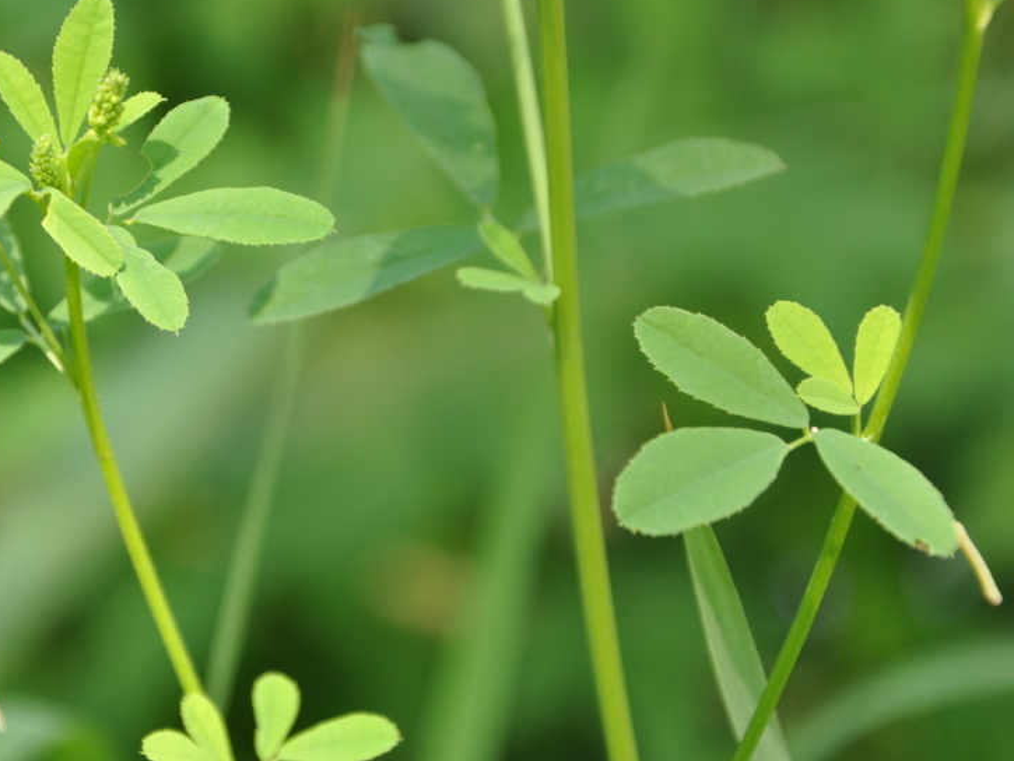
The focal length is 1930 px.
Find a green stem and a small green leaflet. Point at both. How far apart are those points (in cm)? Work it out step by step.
Green stem: pixel (119, 493), depth ≈ 18.0 cm
Small green leaflet: pixel (360, 270), depth ≈ 21.7 cm
Gap in the image plane ≈ 3.2 cm
Depth gap = 21.7 − 18.0 = 3.7 cm
Straight-line distance = √(gap in the image plane² + depth gap²) = √(3.2² + 3.7²) = 4.9 cm
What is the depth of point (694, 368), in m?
0.187
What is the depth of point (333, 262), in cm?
21.7
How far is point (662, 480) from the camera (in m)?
0.181
